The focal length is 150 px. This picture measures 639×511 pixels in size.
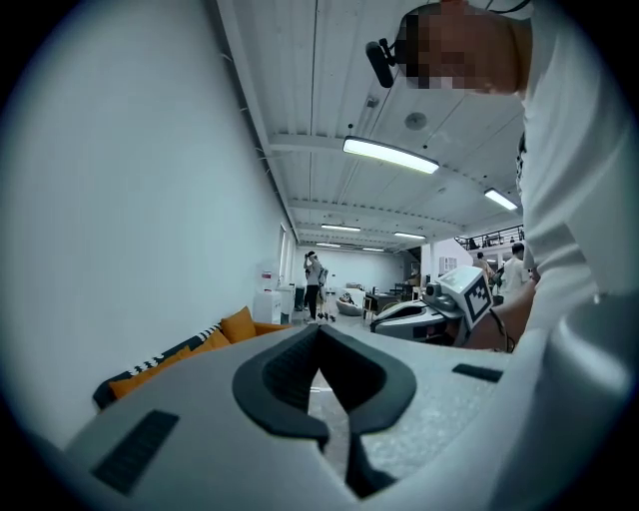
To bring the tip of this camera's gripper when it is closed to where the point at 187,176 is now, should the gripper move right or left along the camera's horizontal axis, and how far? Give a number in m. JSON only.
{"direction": "left", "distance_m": 0.884}

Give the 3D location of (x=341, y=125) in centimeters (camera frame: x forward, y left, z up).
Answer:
(157.6, -28.9, 165.4)

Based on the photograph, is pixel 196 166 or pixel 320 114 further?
pixel 320 114

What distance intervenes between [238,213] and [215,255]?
2.058 ft

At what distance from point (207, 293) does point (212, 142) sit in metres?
1.274

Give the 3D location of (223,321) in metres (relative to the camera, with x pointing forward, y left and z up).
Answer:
(1.238, 0.931, -0.661)

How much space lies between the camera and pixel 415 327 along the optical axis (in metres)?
0.181

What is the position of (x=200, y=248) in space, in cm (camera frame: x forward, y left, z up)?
(100.6, 94.0, 4.5)

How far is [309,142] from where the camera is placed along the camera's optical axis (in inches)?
72.36

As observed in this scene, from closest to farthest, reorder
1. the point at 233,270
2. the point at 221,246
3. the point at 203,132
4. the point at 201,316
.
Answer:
the point at 203,132 < the point at 201,316 < the point at 221,246 < the point at 233,270

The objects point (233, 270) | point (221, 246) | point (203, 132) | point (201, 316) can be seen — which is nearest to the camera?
point (203, 132)

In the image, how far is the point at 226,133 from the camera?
3.390 ft

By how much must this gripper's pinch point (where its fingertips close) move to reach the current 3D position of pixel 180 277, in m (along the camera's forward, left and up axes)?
(0.681, 0.941, -0.110)

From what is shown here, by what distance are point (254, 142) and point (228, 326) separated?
227.8 centimetres

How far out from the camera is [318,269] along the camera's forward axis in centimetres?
340.6

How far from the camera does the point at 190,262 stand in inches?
35.16

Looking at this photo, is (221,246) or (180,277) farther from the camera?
(221,246)

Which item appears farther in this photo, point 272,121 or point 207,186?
point 272,121

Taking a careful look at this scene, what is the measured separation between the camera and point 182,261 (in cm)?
80.8

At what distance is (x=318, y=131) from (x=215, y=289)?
230.0cm

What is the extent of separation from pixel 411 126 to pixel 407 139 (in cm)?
75.0

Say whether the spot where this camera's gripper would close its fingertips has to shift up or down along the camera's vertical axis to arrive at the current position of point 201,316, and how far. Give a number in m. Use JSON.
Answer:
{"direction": "down", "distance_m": 0.470}

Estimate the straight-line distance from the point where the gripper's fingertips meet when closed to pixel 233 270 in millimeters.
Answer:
1813

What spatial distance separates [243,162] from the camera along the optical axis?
1.519 m

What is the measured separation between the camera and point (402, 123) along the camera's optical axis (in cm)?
133.9

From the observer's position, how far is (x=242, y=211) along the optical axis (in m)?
1.718

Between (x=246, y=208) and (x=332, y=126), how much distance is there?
1.573 meters
